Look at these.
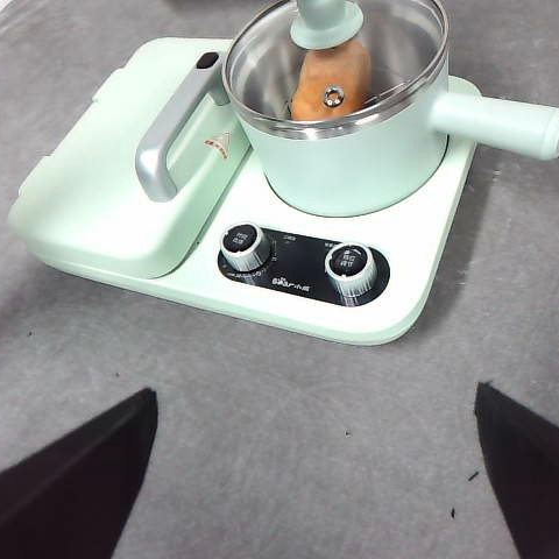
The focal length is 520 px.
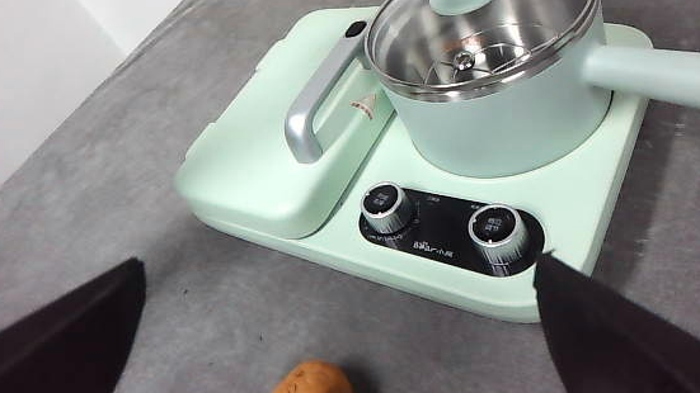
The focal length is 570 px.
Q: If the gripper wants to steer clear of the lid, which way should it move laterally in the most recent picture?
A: left
